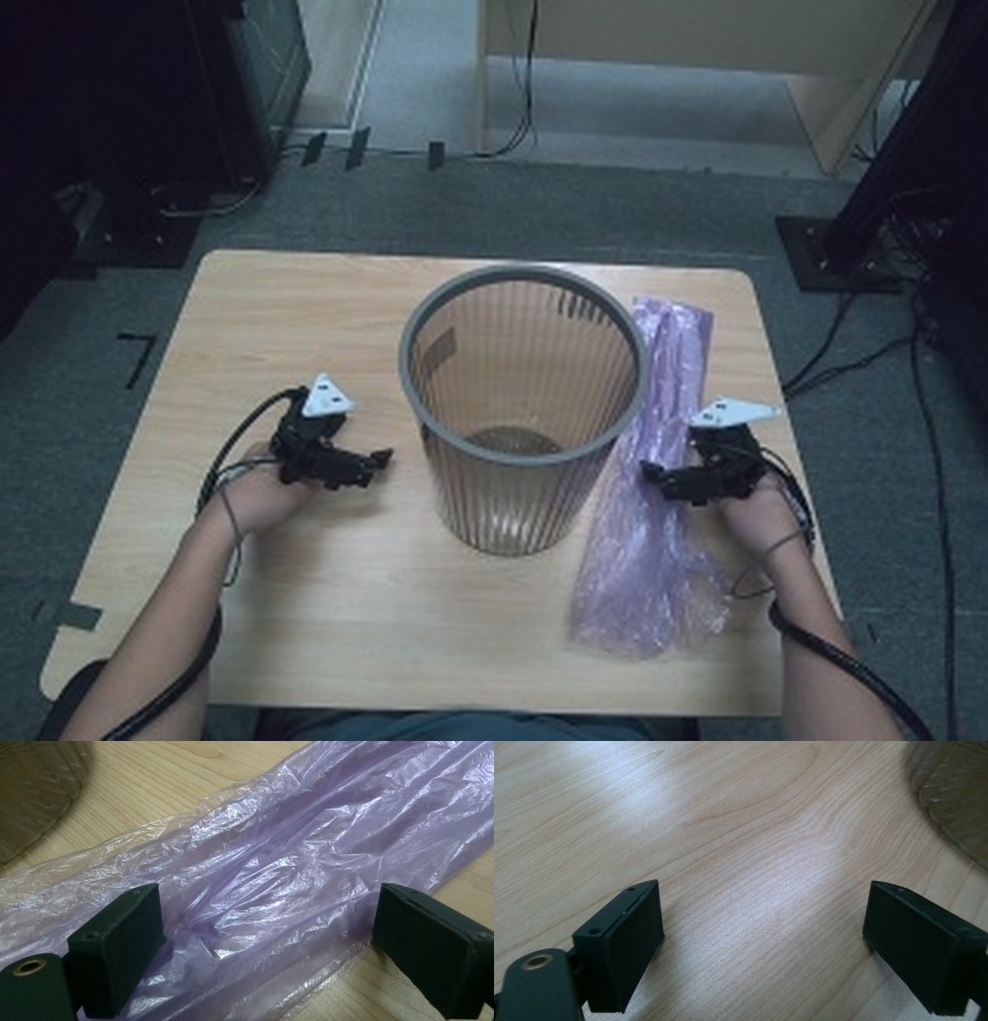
Question: I need to know which is nearer the camera, the spot at pixel <606, 941> or the bin at <954, 799>.
Answer: the spot at pixel <606, 941>

Question: Tell me how far into the scene the spot at pixel <756, 874> sits, measured from the camera. Give it in inches.
Answer: 4.5 in

Question: Estimate the camera's range to the spot at pixel <526, 939>. Give it in inches.
Answer: 3.9 in

Question: Check whether the distance from the camera to the spot at pixel <921, 927> exceeds 1.3 in.
Answer: yes

Question: how far between the bin at <954, 799> and the spot at pixel <607, 1005>
Give it in inches.
Answer: 6.9 in

